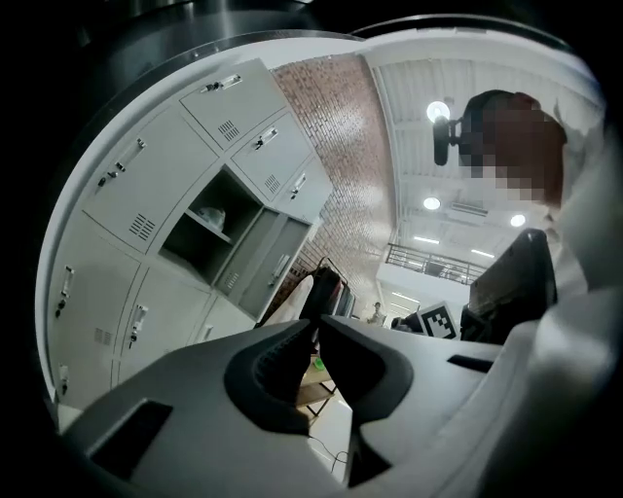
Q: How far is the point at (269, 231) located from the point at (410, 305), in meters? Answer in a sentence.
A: The direct distance between the point at (269, 231) and the point at (410, 305) works out to 5.666 meters.
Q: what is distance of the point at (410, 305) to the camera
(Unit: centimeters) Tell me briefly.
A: The depth of the point at (410, 305) is 442.2 centimeters.
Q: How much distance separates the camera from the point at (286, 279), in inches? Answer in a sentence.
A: Measured from the camera, the point at (286, 279) is 57.2 inches away.
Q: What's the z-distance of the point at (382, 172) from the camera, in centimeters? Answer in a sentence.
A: The point at (382, 172) has a depth from the camera of 304.3 centimeters.
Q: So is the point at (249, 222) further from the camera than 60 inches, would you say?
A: no
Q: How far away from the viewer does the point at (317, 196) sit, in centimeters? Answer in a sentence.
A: The point at (317, 196) lies at roughly 91.5 centimeters from the camera.
